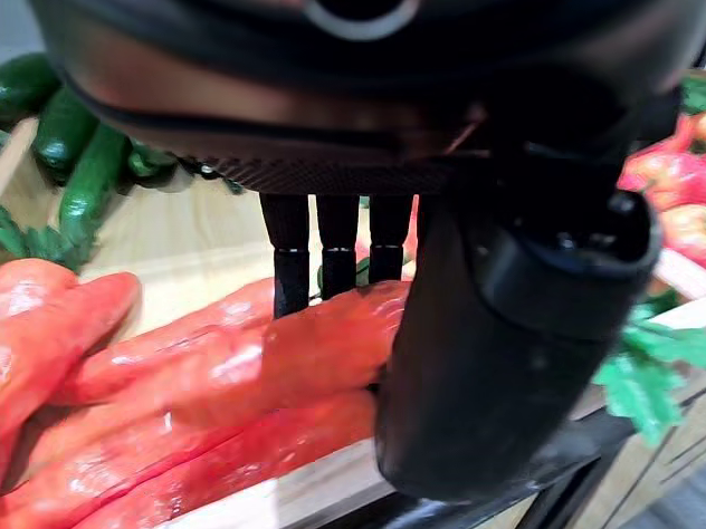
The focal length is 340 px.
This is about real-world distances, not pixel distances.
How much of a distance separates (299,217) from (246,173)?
0.194ft

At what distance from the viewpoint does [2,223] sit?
234 millimetres

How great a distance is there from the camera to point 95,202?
299 mm

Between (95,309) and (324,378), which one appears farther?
(95,309)

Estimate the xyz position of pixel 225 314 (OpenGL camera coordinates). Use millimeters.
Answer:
(-65, -26, -176)

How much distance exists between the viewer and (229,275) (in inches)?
10.36

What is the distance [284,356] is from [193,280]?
161mm

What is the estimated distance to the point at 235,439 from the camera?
0.12 m

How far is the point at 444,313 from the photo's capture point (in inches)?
2.53

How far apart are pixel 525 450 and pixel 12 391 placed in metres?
0.18

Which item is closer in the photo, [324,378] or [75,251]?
[324,378]

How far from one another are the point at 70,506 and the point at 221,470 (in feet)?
0.16

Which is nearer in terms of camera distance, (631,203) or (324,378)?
(631,203)

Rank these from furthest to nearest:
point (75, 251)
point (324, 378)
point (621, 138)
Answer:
point (75, 251) → point (324, 378) → point (621, 138)

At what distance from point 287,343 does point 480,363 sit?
8.4cm

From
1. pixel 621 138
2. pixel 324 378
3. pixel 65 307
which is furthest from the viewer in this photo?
pixel 65 307

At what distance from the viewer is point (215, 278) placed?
10.20 inches

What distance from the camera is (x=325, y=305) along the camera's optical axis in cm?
13.5

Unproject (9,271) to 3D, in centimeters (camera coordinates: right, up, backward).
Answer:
(-19.3, -0.4, -19.7)

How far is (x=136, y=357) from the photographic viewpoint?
6.20 inches

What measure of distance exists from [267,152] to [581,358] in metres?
0.07

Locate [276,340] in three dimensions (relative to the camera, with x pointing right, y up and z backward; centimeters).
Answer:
(-2.9, -3.0, -13.1)

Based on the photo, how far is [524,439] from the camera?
7.1cm
